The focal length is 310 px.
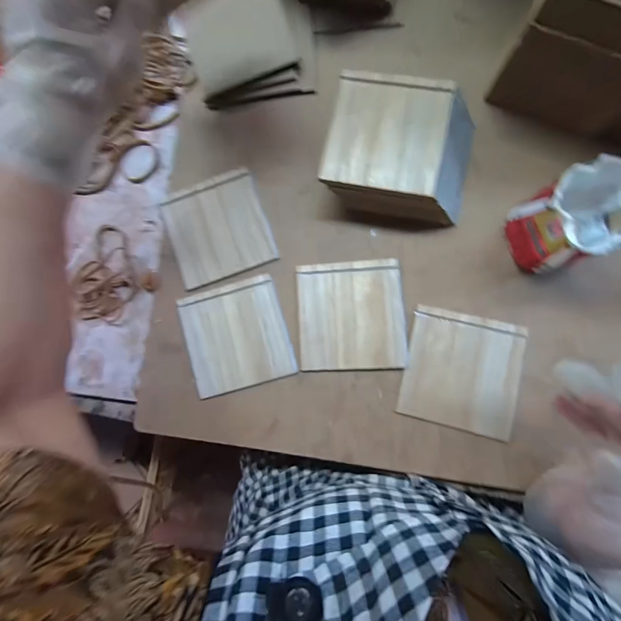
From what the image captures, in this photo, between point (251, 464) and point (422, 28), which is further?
point (251, 464)

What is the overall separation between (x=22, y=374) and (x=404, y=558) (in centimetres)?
25.6

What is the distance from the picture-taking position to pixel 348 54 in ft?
1.129

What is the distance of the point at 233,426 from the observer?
0.323m

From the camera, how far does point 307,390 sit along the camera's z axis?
32.3cm

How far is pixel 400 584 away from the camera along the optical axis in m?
0.153

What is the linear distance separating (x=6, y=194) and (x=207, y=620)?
0.869 ft

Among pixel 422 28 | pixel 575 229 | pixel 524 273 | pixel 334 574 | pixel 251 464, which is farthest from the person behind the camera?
pixel 251 464

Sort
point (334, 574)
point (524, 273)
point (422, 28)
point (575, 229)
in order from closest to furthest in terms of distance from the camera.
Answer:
point (334, 574) → point (575, 229) → point (524, 273) → point (422, 28)

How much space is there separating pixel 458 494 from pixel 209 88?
479mm

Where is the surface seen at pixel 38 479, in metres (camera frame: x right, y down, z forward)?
(-0.151, 0.094, 0.174)

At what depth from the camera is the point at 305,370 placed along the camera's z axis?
0.319 meters

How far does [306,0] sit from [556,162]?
0.319 metres

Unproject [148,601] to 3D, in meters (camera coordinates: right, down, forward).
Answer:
(-0.080, 0.144, 0.155)

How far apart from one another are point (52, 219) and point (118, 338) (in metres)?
0.167

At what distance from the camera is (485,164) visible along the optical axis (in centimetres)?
32.5

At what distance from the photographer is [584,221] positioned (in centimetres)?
26.6

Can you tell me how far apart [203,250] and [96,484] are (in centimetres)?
22.6

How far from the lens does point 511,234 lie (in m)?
0.298

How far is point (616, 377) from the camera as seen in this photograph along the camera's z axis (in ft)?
0.656

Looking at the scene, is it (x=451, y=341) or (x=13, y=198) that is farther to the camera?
(x=451, y=341)

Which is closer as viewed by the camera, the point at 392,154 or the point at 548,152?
the point at 392,154

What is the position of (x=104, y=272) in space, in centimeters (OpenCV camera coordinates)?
(-23.3, -4.3, 35.2)
